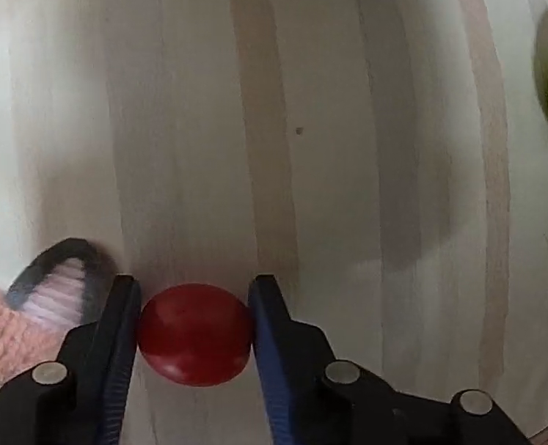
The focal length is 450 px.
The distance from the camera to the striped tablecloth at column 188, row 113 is 121 mm.
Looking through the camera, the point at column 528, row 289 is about 161 mm away.
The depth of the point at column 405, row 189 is 140 mm.
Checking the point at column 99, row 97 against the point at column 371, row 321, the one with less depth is the point at column 99, row 97.
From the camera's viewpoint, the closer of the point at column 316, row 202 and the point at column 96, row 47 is the point at column 96, row 47.
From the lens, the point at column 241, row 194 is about 127 mm away.
